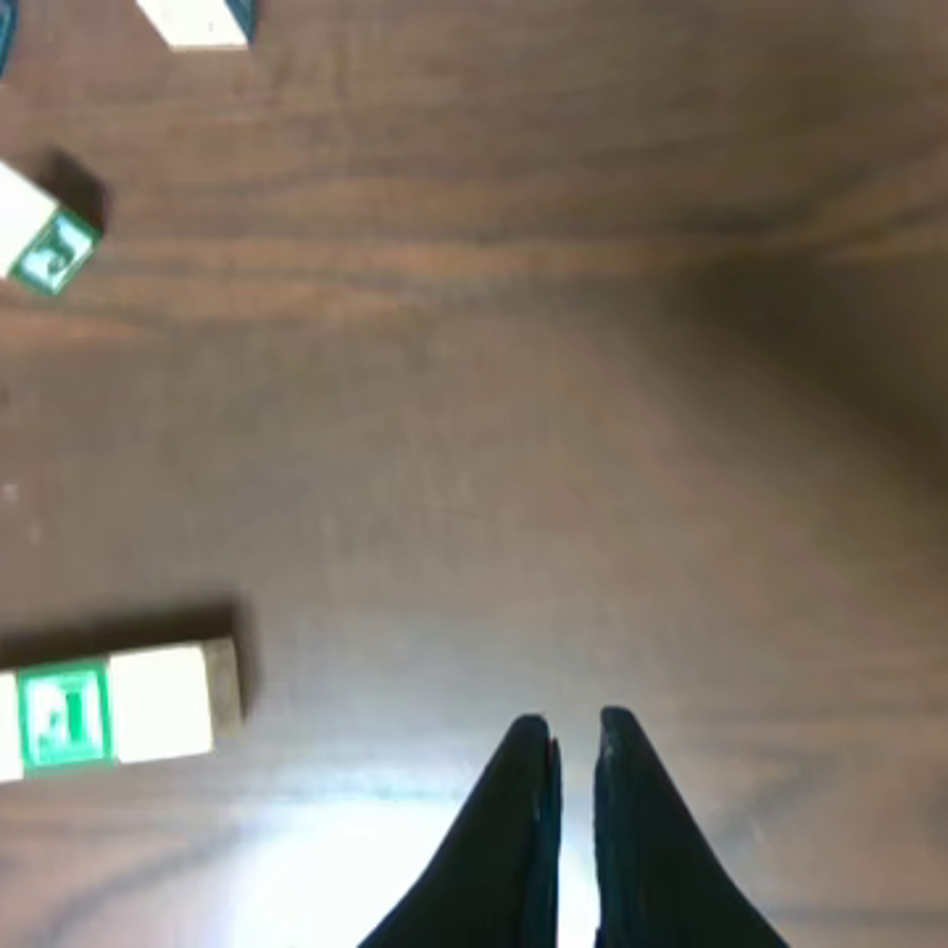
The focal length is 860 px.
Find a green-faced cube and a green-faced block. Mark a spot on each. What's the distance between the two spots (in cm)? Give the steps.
Green-faced cube: pixel (6, 222), depth ≈ 28.4 cm
Green-faced block: pixel (53, 259), depth ≈ 29.9 cm
Offset across the image ≈ 1.1 cm
Depth offset = 29.9 - 28.4 = 1.5 cm
Total distance = sqrt(offset across the image^2 + depth offset^2) = sqrt(1.1^2 + 1.5^2) = 1.9 cm
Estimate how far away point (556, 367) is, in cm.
30.8
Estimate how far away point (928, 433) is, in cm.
30.5
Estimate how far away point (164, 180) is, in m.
0.316
